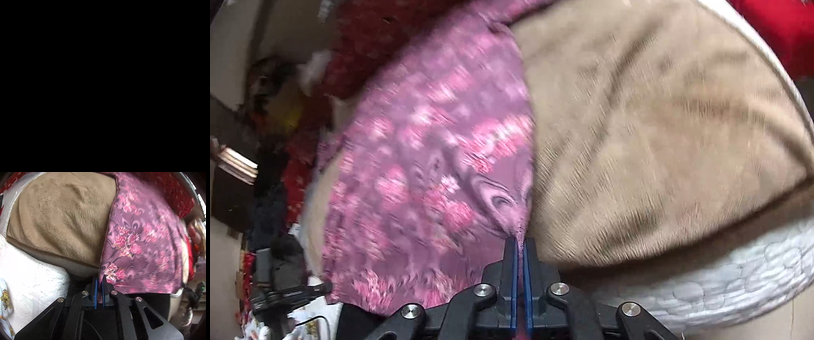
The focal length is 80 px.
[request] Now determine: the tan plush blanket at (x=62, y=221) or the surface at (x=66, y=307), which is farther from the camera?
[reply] The tan plush blanket at (x=62, y=221).
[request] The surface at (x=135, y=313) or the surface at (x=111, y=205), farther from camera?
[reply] The surface at (x=111, y=205).
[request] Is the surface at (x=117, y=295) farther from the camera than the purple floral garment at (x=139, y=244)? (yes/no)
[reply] No.
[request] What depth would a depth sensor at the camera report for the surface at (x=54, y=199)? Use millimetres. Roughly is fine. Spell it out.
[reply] One hundred fifteen millimetres.
